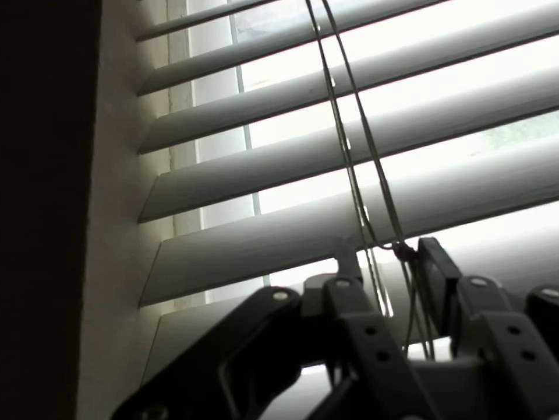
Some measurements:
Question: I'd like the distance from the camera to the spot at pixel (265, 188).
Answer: I'd estimate 22.0 cm.

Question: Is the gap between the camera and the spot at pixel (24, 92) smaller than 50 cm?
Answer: Yes

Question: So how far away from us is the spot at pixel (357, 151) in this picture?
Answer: It's 21.6 cm away.

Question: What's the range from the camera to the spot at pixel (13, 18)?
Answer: It's 25.7 cm away.

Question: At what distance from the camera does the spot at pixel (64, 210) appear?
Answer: About 19.1 cm from the camera.

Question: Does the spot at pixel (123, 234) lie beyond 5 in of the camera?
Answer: Yes

